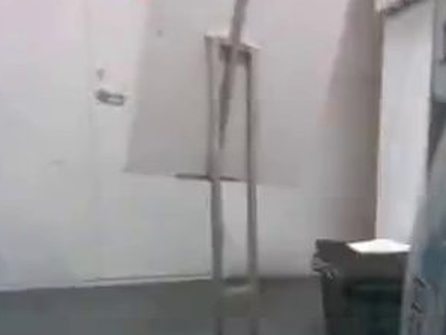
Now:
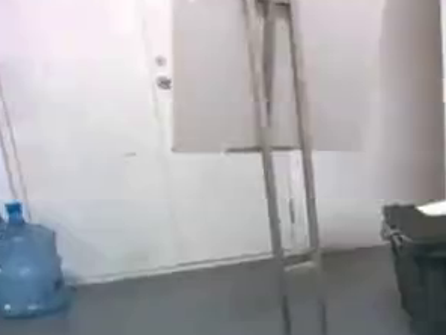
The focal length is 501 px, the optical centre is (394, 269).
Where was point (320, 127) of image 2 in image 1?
[266, 164]
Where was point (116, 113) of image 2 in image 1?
[47, 121]
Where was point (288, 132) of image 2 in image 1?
[237, 165]
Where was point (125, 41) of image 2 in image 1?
[67, 51]
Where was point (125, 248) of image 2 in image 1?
[40, 257]
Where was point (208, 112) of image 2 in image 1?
[164, 139]
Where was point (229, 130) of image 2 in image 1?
[182, 158]
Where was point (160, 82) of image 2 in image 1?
[99, 95]
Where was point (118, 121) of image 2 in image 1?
[48, 128]
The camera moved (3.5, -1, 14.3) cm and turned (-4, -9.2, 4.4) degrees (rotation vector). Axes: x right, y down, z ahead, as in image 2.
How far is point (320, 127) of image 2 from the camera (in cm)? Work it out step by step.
Same point in image 1: (266, 164)
Lens distortion: small
With the camera's turn undone = (266, 164) rotated by (4, 9.2, -4.4) degrees = (339, 137)
Disparity in x = 339 - 320 = 19 px
Pixels from centre = 339 - 394 = -55 px
Depth = (focal length * move right - pixels from centre * move ahead) / disparity = (501 * 3.5 - (-55) * 14.3) / 19 = (1753.5 - (-786.5)) / 19 = 2540 / 19 = 133.7 cm
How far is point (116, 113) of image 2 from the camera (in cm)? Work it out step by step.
Same point in image 1: (47, 121)
Lens distortion: too large to triangulate
Depth by eye: about 246.7 cm
